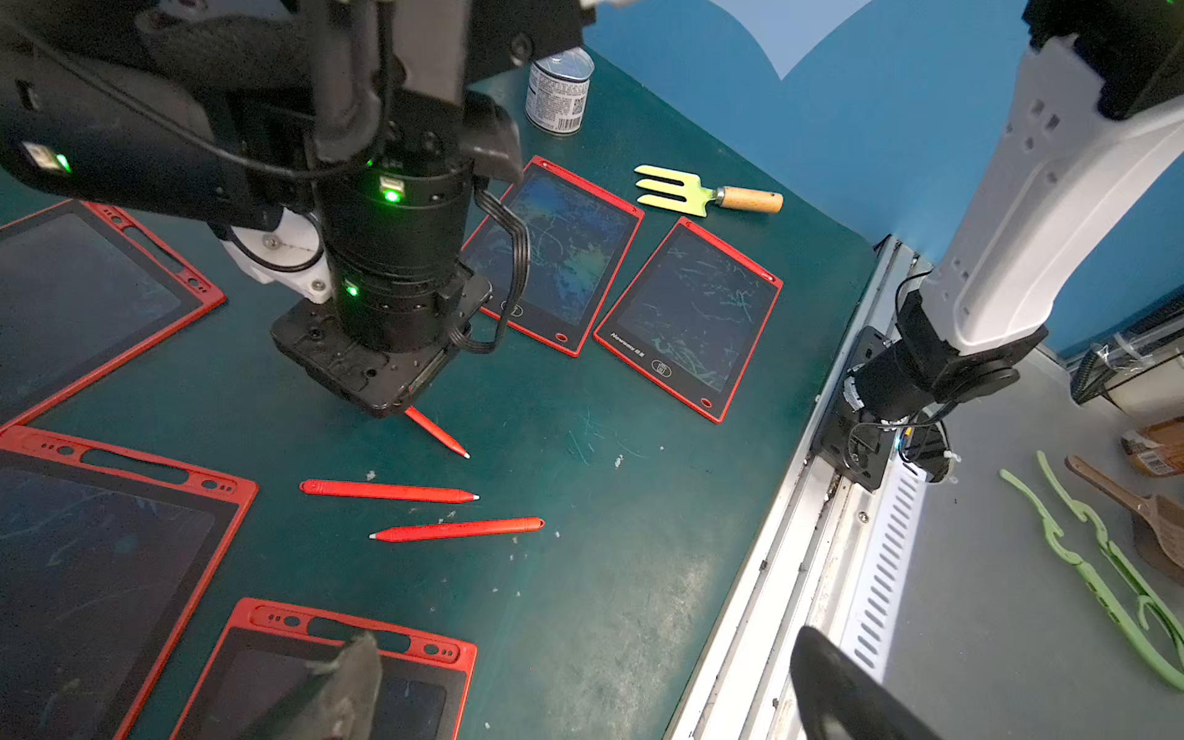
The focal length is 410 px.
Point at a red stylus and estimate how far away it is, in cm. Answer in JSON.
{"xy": [503, 525], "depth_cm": 29.5}
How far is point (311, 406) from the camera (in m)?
0.299
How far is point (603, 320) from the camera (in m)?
0.400
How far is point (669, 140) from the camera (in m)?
0.564
